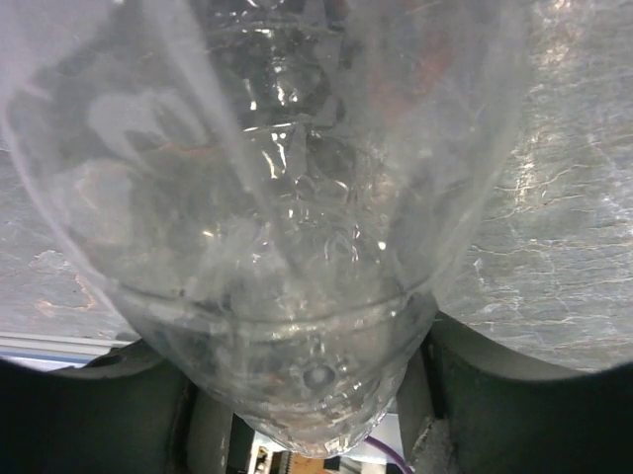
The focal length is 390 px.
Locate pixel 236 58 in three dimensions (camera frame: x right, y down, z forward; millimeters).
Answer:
(-18, -39, 83)

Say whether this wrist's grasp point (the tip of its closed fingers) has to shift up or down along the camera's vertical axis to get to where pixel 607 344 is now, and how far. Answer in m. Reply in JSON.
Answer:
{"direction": "down", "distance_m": 0.028}

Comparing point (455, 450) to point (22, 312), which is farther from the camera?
point (22, 312)

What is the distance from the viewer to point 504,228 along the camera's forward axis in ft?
0.387

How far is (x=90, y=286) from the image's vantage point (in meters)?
0.212

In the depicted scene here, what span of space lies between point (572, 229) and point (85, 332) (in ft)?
1.049

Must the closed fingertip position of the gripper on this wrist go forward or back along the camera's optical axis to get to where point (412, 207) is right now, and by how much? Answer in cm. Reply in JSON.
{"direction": "back", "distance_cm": 4.2}

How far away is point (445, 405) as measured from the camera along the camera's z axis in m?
0.082

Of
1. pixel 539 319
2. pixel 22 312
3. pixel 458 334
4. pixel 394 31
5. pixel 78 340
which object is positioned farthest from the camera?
pixel 78 340

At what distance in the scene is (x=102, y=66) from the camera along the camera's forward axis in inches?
3.60

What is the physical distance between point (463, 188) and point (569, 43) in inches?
1.61

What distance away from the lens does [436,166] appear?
0.099 meters

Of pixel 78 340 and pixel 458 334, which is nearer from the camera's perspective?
pixel 458 334

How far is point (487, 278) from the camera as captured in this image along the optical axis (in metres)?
0.143

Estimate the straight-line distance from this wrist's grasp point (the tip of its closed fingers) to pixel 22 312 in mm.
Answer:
253

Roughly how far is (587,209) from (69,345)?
1.271 ft

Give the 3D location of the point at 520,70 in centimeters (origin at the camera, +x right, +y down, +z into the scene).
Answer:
(4.0, -3.4, 7.8)

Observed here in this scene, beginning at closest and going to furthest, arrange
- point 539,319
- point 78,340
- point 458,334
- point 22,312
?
point 458,334, point 539,319, point 22,312, point 78,340

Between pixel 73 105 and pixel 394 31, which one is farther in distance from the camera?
pixel 73 105

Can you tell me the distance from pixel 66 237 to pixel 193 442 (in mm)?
125

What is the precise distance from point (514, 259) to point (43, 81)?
0.148 metres

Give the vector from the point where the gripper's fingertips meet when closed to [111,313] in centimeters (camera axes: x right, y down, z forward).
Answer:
(-13.3, 2.9, 9.7)

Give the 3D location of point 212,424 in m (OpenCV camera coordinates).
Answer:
(-0.028, 0.047, 0.097)

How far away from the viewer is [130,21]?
81 millimetres

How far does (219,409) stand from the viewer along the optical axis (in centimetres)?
10.3

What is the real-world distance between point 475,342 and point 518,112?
0.053 meters

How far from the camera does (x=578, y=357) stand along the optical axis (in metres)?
0.189
